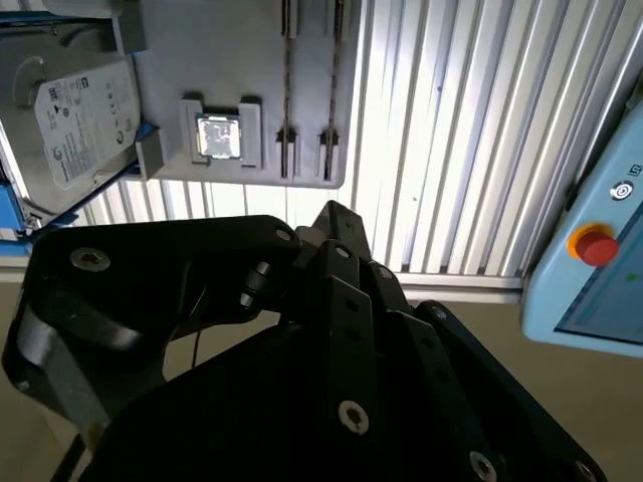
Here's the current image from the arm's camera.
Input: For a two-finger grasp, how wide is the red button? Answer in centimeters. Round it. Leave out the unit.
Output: 3
